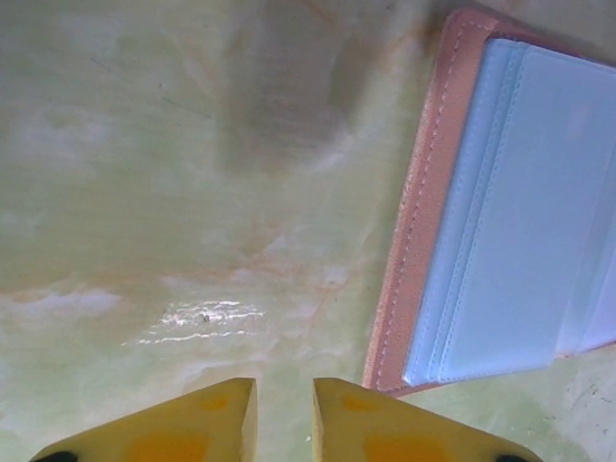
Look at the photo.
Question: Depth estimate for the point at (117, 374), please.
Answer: The point at (117, 374) has a depth from the camera of 103 mm.

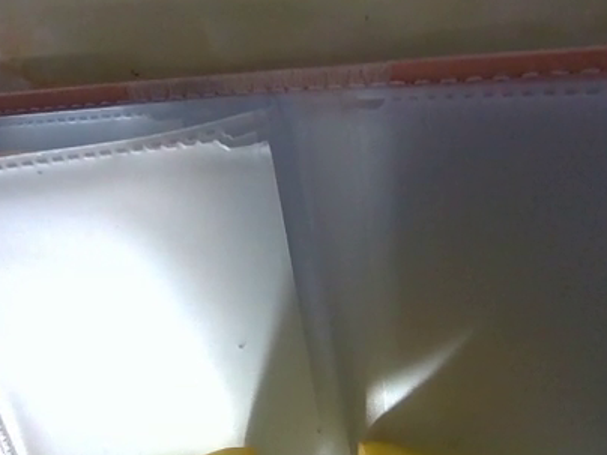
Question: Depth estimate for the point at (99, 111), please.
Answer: The point at (99, 111) has a depth from the camera of 96 mm.

